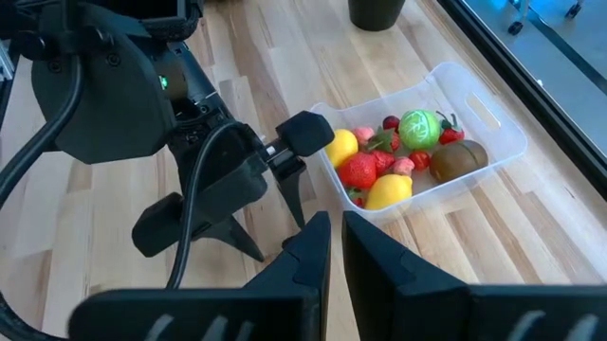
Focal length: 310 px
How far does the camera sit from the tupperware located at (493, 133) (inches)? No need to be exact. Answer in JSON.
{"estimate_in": 16}
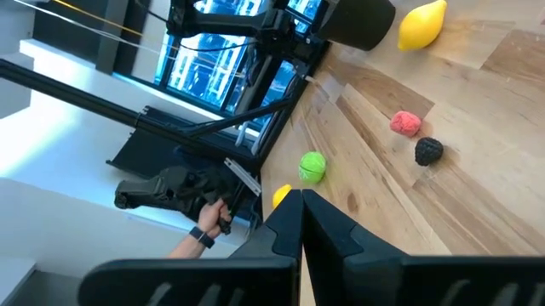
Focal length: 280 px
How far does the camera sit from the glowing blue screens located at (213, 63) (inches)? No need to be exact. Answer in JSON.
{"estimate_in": 133}
